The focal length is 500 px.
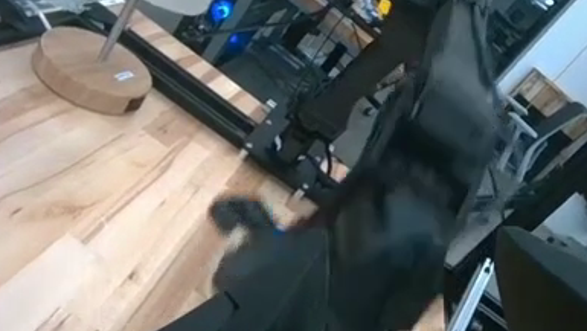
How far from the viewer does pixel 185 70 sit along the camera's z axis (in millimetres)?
856

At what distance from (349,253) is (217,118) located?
573mm

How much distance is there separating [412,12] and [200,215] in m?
0.354

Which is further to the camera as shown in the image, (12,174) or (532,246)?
(12,174)

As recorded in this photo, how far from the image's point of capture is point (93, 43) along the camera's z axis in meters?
0.736

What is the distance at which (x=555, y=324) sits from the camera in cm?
7.3

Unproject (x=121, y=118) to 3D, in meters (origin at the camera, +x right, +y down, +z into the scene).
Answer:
(-0.225, -0.063, 0.702)

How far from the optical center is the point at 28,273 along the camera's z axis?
0.466m

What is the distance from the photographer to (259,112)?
3.096 feet

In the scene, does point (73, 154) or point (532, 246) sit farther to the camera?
point (73, 154)

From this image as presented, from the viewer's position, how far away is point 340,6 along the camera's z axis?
2.026 m

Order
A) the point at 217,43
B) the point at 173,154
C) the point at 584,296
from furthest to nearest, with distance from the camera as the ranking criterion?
the point at 217,43, the point at 173,154, the point at 584,296

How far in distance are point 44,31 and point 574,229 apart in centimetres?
484.9

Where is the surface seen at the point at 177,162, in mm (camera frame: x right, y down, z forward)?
(-152, -4, 698)

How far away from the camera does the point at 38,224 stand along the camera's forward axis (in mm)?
509

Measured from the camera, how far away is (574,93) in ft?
12.818

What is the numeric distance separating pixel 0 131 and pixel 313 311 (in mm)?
575

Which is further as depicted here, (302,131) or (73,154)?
(302,131)

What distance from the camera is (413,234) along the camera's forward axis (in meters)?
0.273

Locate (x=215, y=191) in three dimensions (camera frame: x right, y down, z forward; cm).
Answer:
(-10.2, 3.5, 69.9)

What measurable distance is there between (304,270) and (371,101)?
65.2cm

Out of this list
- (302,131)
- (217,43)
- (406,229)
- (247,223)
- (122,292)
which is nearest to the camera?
(406,229)

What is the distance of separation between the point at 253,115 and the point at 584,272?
853mm
